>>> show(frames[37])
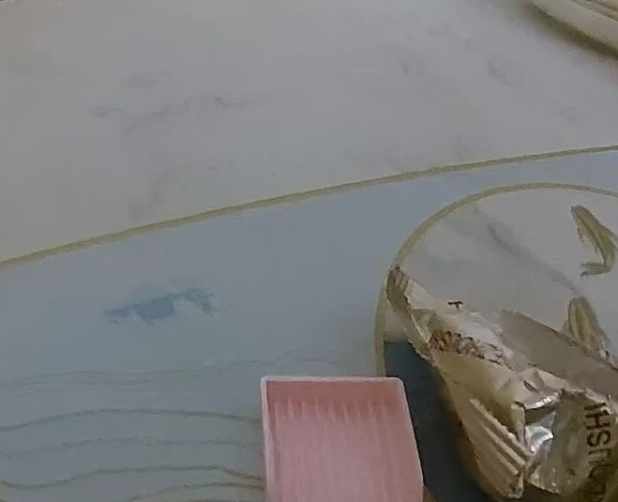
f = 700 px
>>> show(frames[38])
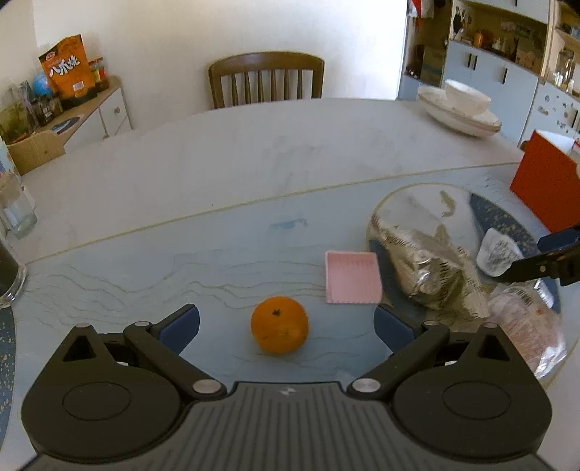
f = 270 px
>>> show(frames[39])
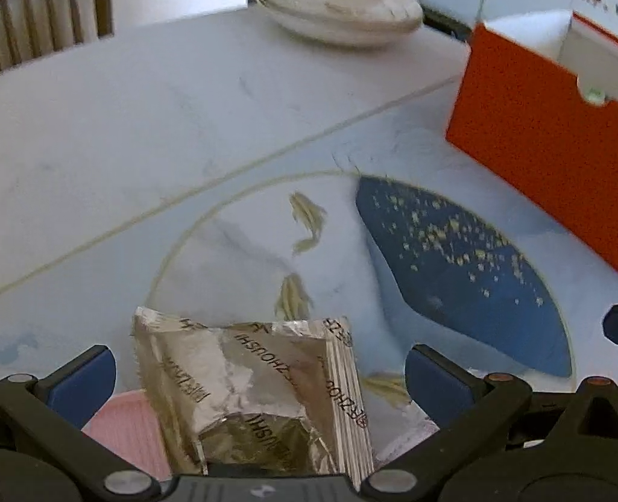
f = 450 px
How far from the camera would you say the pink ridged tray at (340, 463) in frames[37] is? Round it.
The depth is 19 centimetres.
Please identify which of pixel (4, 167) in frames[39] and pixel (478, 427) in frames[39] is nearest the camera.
Pixel (478, 427) in frames[39].
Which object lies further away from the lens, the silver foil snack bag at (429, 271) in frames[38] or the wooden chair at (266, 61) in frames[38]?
The wooden chair.
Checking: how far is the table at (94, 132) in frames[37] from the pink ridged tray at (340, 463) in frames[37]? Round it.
Approximately 20 centimetres.
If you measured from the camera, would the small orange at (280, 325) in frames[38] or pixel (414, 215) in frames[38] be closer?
The small orange at (280, 325) in frames[38] is closer to the camera.
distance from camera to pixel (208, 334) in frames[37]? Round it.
Estimated at 22 centimetres.
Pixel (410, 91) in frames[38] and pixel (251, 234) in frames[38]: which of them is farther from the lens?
It's pixel (410, 91) in frames[38].
